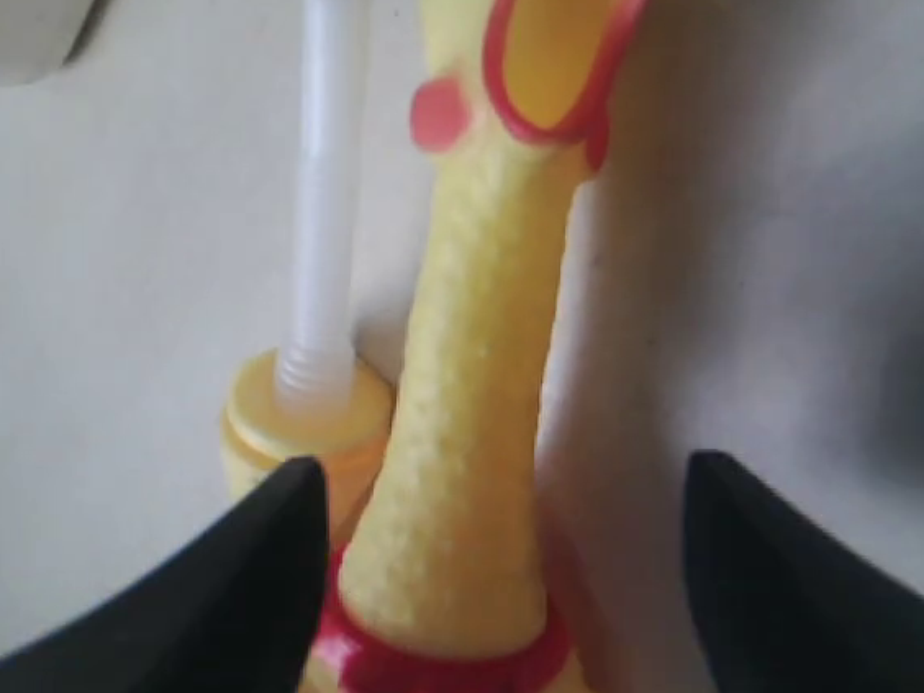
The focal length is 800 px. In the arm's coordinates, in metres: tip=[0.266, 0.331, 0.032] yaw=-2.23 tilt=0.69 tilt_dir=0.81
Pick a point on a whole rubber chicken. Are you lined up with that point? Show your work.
Whole rubber chicken: pixel (444, 633)
Spot straight below the gripper: (651, 414)
Gap right in the picture ≈ -0.010 m
Gap up in the picture ≈ -0.026 m
Picture right, in the arm's axes = (cos(yaw), sin(yaw)) = (cos(-2.23), sin(-2.23)) = (-0.612, -0.790)
Picture up, in the arm's axes = (-sin(yaw), cos(yaw)) = (0.790, -0.612)
Move = gap right × picture right + gap up × picture up = -0.010 × (-0.612, -0.790) + (-0.026) × (0.790, -0.612) = (-0.014, 0.024) m
Target = tip + move = (0.266, 0.331) + (-0.014, 0.024) = (0.252, 0.355) m
Distance to move = √((-0.014)² + 0.024²) = 0.028 m
Lined up (within 0.02 m)? 0.028 ≥ 0.02, so no
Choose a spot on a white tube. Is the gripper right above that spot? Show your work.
White tube: pixel (317, 356)
Spot straight below the gripper: (651, 414)
Gap right in the picture ≈ -0.071 m
Gap up in the picture ≈ -0.001 m
Picture right, in the arm's axes = (cos(yaw), sin(yaw)) = (cos(-2.23), sin(-2.23)) = (-0.612, -0.790)
Picture up, in the arm's axes = (-sin(yaw), cos(yaw)) = (0.790, -0.612)
Move = gap right × picture right + gap up × picture up = -0.071 × (-0.612, -0.790) + (-0.001) × (0.790, -0.612) = (0.043, 0.057) m
Target = tip + move = (0.266, 0.331) + (0.043, 0.057) = (0.309, 0.388) m
Distance to move = √(0.043² + 0.057²) = 0.071 m
Lined up (within 0.02 m)? 0.071 ≥ 0.02, so no
